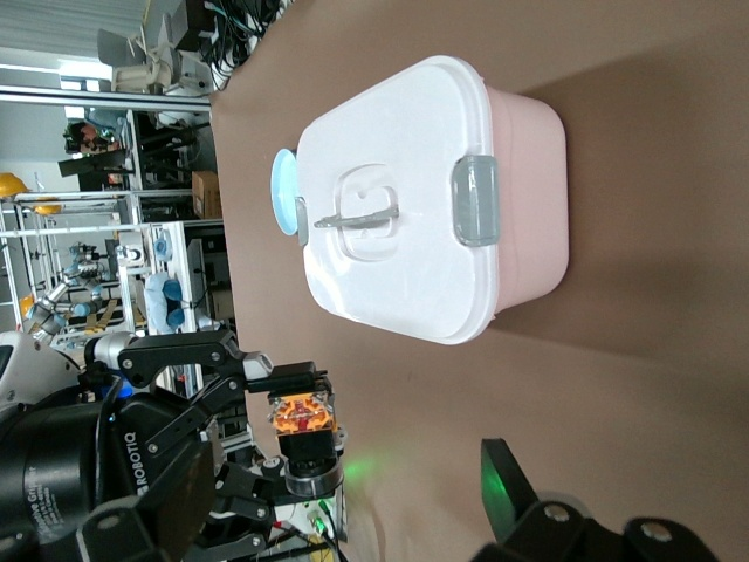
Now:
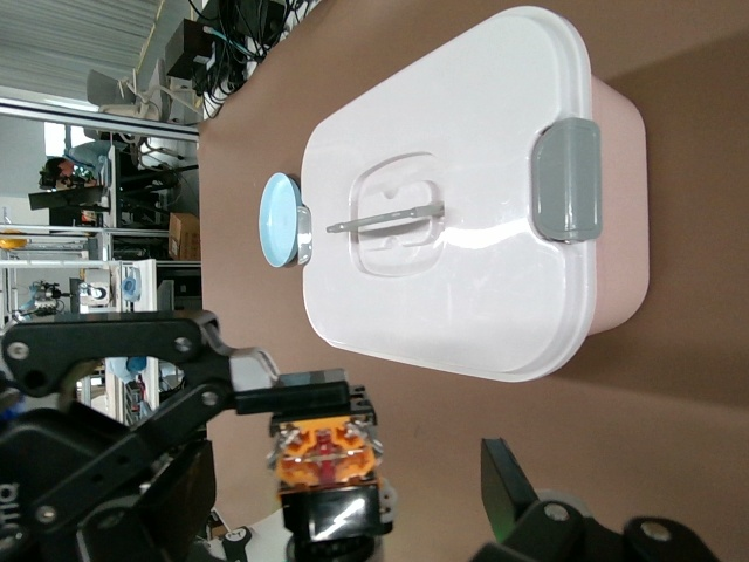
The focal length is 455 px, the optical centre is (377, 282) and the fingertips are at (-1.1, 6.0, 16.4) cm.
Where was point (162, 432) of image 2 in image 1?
[209, 405]
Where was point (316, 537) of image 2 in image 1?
[299, 459]
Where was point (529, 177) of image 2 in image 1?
[450, 195]
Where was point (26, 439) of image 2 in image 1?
[135, 409]
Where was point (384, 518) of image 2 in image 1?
[337, 447]
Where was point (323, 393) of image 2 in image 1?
[297, 380]
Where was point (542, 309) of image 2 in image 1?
[461, 294]
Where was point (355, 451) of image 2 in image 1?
[318, 411]
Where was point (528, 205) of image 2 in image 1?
[451, 217]
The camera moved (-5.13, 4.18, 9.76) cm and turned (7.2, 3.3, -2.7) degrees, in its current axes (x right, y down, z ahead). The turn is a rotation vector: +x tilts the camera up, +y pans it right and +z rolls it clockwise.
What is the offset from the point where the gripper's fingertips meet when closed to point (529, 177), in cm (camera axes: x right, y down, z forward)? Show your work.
Same point in image 1: (450, 195)
Lens distortion: small
Without the rotation = (450, 195) rotated by (-7.2, -3.3, 2.7) degrees = (425, 256)
Disparity in x = 425 - 529 = -104 px
Pixels from centre = 425 - 377 = 48 px
Depth = (focal length · move right - pixels from centre · move ahead) / disparity = (455 · (-5.13) - 48 · 9.76) / (-104) = (-2334.15 - 468.48) / (-104) = -2802.63 / (-104) = 26.9 cm
Right of the camera = (x - centre x) · depth / focal length = (529 - 377) · 26.9 / 455 = 9.0 cm
Down from the camera = (y - centre y) · depth / focal length = (177 - 282) · 26.9 / 455 = -6.2 cm
From the fingertips = (right, down, depth) - fingertips = (9.0, -6.2, 26.9) - (-1.1, 6.0, 16.4) = (10.1, -12.2, 10.5) cm
Is that point where the fingertips would close? no
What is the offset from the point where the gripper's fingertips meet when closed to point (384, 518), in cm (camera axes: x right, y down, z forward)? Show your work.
Same point in image 1: (337, 447)
Lens distortion: small
Without the rotation = (337, 447) rotated by (-7.2, -3.3, 2.7) degrees = (298, 514)
Disparity in x = 298 - 384 = -86 px
Pixels from centre = 298 - 377 = -79 px
Depth = (focal length · move right - pixels from centre · move ahead) / disparity = (455 · (-5.13) - (-79) · 9.76) / (-86) = (-2334.15 - (-771.04)) / (-86) = -1563.11 / (-86) = 18.2 cm
Right of the camera = (x - centre x) · depth / focal length = (384 - 377) · 18.2 / 455 = 0.3 cm
Down from the camera = (y - centre y) · depth / focal length = (518 - 282) · 18.2 / 455 = 9.4 cm
From the fingertips = (right, down, depth) - fingertips = (0.3, 9.4, 18.2) - (-1.1, 6.0, 16.4) = (1.4, 3.4, 1.8) cm
Is that point where the fingertips would close? no
